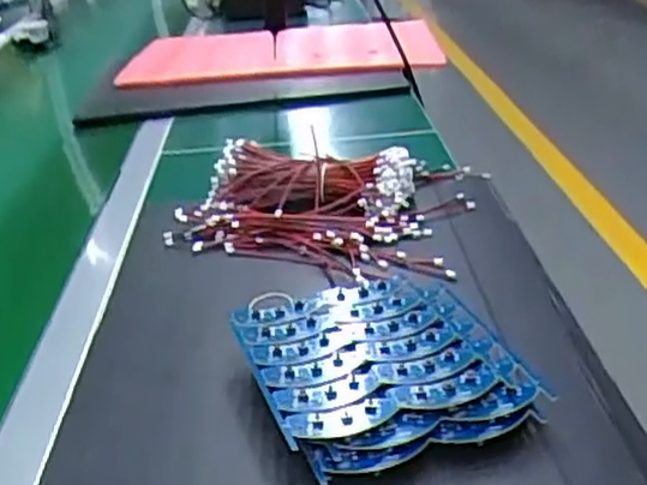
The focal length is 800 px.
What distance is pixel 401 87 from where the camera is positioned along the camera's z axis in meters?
1.054

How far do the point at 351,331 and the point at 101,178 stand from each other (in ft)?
6.962

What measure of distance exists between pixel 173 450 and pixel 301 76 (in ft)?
2.060

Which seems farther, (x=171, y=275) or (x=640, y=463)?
(x=171, y=275)

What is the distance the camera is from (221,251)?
71.5cm

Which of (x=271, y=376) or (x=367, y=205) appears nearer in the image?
(x=271, y=376)

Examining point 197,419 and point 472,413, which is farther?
point 197,419

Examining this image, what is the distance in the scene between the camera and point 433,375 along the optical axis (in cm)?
48.4

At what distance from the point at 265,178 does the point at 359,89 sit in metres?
0.342

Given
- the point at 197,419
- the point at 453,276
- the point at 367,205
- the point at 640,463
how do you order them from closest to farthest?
the point at 640,463
the point at 197,419
the point at 453,276
the point at 367,205

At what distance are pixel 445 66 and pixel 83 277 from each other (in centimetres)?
109.6

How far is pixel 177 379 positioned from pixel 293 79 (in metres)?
0.545

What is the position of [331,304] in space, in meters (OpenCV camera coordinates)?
(0.006, 0.044, 0.566)

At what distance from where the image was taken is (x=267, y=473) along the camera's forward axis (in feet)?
1.551

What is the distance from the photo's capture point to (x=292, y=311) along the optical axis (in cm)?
55.7

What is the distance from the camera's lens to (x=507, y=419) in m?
0.465

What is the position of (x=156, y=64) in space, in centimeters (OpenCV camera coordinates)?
(-22.9, -24.4, 109.3)

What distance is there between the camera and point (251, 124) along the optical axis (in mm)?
1043

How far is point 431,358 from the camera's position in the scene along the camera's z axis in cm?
49.9

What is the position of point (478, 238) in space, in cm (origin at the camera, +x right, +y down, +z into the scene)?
(13.4, -0.4, 69.4)

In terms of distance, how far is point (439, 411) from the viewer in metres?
0.461

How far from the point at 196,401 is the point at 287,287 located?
0.497 feet

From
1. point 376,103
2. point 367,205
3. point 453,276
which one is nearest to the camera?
point 453,276
